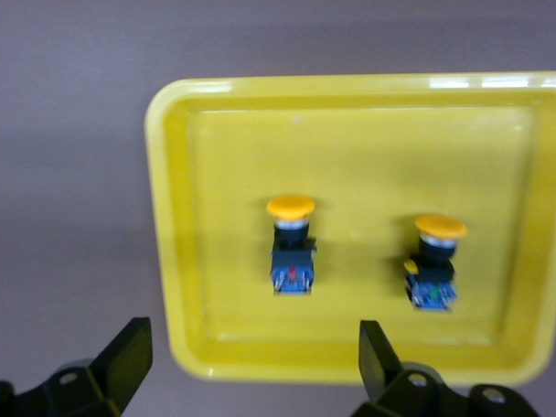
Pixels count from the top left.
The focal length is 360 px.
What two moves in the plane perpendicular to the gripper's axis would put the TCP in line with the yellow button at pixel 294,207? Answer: 2.2 cm to the right; 3.9 cm up
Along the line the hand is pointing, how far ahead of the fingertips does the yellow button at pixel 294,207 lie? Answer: Approx. 12.7 cm
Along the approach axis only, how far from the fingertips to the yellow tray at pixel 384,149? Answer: Approx. 14.1 cm
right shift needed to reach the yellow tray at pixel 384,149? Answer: Yep
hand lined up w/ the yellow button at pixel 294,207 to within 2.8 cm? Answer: Nope
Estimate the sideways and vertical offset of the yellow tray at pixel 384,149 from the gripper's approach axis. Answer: 9.7 cm to the right; 8.5 cm up
